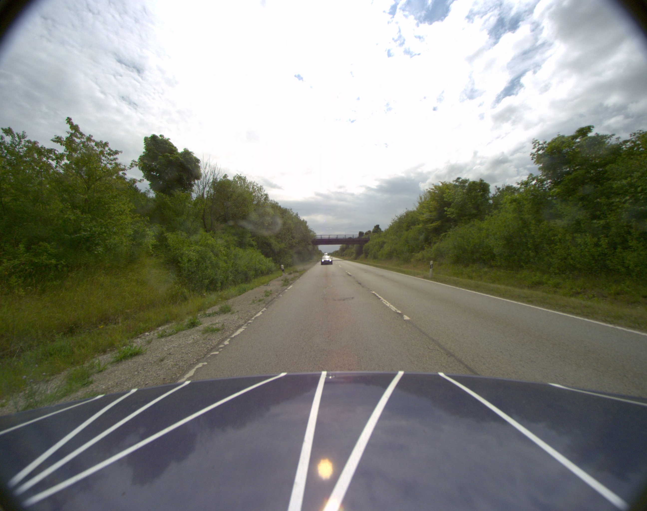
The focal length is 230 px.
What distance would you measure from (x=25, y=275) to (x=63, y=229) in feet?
11.0

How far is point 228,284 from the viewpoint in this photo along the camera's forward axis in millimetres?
11810

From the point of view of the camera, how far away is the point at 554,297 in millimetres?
8792

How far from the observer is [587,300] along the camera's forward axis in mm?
7702

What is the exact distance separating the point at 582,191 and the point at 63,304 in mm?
19556

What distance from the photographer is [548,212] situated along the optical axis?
38.6ft

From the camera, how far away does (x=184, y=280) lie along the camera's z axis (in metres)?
9.08

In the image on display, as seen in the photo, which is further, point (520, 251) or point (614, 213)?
point (520, 251)

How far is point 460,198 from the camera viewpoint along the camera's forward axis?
22166 millimetres

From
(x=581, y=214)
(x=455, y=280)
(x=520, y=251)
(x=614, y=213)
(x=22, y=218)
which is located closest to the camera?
(x=22, y=218)

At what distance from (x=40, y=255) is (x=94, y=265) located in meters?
1.79

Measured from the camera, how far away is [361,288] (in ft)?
36.6

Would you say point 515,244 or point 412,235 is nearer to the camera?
point 515,244

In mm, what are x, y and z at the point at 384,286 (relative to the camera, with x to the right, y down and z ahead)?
(3099, 1466, 11712)

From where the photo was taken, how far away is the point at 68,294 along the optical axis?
235 inches

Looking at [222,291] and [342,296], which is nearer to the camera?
[342,296]

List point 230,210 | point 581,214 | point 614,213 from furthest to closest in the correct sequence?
1. point 230,210
2. point 581,214
3. point 614,213

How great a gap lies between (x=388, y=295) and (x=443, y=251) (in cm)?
1398

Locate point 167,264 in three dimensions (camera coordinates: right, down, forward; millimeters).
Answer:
(-7378, 310, 10668)

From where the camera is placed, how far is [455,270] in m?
16.2

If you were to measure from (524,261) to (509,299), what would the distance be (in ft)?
15.7

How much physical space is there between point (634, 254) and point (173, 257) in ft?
58.6

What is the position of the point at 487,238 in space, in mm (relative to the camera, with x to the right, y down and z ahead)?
(10471, -1241, 14592)
